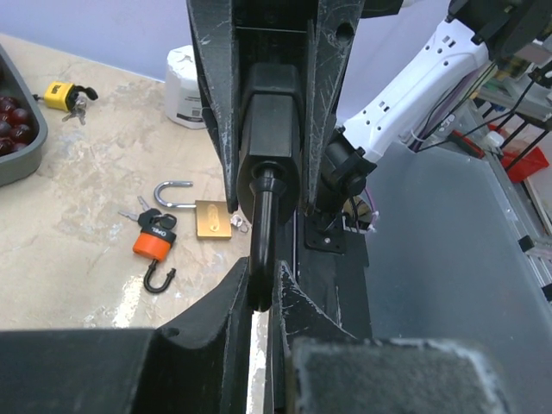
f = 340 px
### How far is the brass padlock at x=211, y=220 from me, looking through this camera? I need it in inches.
19.7in

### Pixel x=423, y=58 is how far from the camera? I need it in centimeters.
43.2cm

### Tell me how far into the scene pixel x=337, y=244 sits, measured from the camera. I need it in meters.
0.554m

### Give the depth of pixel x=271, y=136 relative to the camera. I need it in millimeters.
127mm

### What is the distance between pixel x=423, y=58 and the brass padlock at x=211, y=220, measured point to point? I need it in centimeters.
36.4cm

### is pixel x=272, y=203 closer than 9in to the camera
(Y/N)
Y

